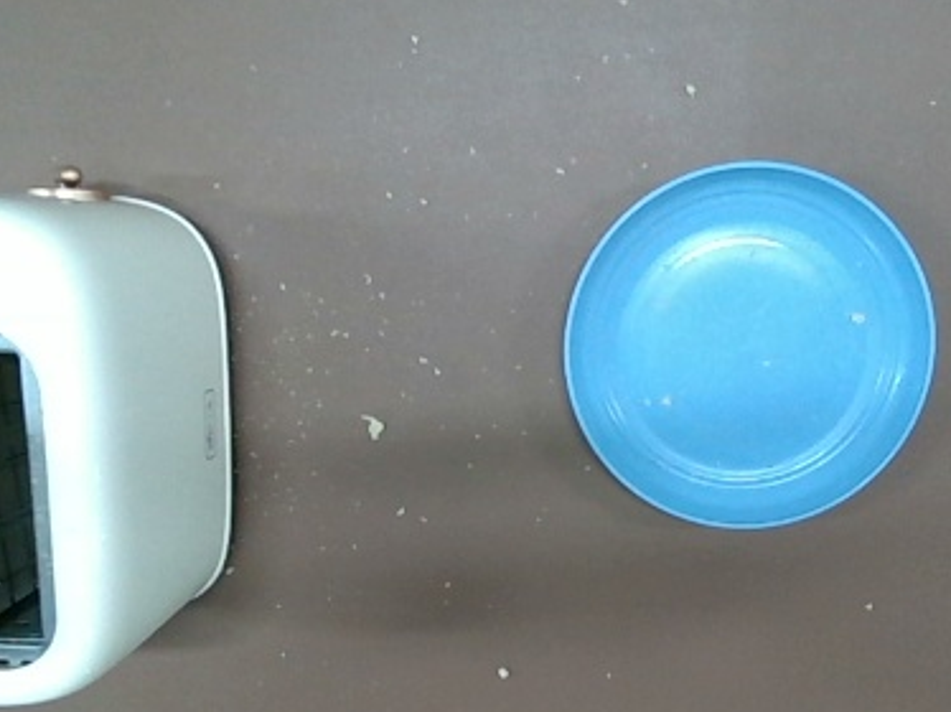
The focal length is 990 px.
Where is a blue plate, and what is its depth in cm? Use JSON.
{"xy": [748, 321], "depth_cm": 54.4}
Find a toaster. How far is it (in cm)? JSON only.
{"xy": [54, 319], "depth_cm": 39.5}
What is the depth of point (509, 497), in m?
0.57
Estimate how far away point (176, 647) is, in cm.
59.8
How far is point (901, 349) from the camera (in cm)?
53.6
